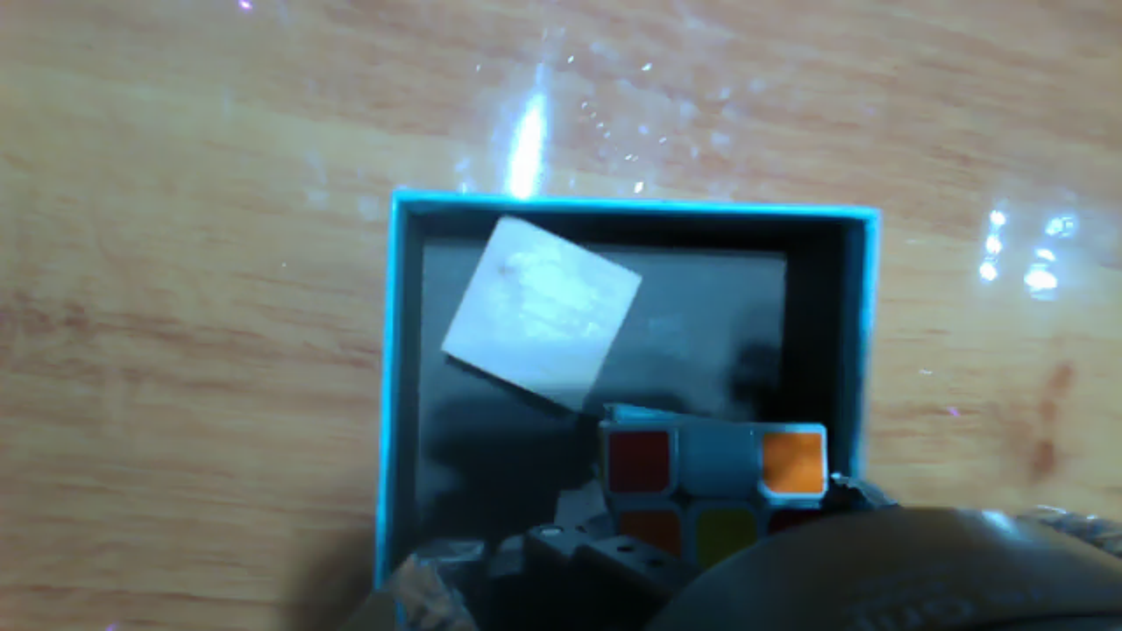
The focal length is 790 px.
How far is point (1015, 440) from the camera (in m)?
0.328
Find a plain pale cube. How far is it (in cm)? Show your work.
Pixel: (551, 295)
Edge pixels: (470, 280), (611, 345)
Size in pixels = √((611 − 470)² + (345 − 280)²) = 155 px
Real size ≈ 4.8 cm
Depth = focal length × real size ÷ size in pixels = 790 × 4.8 ÷ 155 = 24.5 cm
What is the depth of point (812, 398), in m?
0.280
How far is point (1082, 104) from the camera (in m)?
0.319
